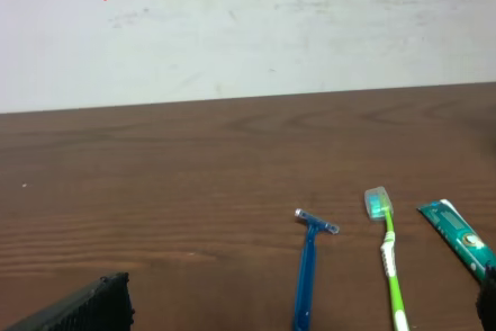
If the teal toothpaste tube at (460, 236) were pushed a little toward the right edge of the frame, would it get farther from the centre?
Answer:
yes
In the camera image, is it false that the teal toothpaste tube at (460, 236) isn't on the toothbrush at (378, 204)'s left?
Answer:
no
If the camera had to dodge the toothbrush at (378, 204), which way should it dodge, left or right?
Answer:
left
